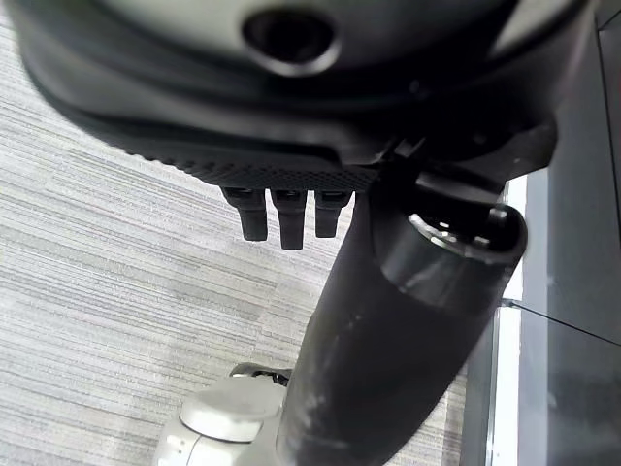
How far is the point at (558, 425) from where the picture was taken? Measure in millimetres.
514 millimetres.

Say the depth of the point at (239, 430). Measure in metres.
0.241 metres.

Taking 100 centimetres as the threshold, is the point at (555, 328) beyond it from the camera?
No.

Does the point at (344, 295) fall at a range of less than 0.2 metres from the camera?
Yes.

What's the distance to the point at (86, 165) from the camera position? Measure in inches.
23.0 inches.

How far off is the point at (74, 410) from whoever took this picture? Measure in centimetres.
47.5 centimetres.

